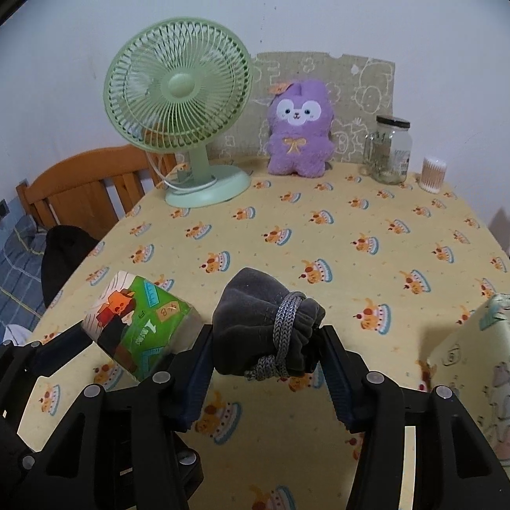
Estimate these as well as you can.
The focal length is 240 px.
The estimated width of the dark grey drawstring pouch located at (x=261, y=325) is 5.1 centimeters.
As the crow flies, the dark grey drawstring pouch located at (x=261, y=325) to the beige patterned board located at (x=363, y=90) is 56.5 centimeters.
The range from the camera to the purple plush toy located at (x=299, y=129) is 40.7 centimeters.
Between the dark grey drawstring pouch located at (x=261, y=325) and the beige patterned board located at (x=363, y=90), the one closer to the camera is the dark grey drawstring pouch.
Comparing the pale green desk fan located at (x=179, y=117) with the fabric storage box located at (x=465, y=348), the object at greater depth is the pale green desk fan.
